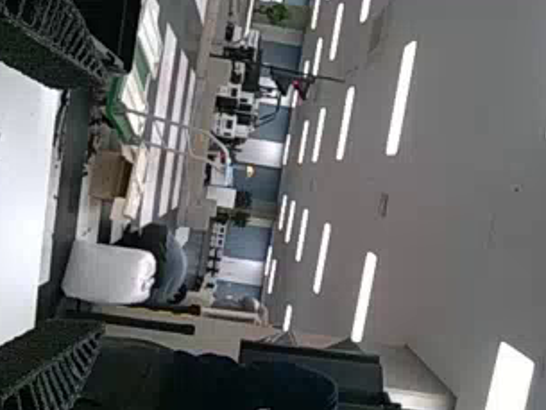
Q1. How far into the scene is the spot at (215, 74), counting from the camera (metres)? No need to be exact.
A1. Roughly 6.8 metres

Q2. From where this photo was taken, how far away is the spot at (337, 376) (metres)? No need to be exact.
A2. Roughly 1.9 metres

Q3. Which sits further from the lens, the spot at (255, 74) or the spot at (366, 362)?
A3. The spot at (255, 74)

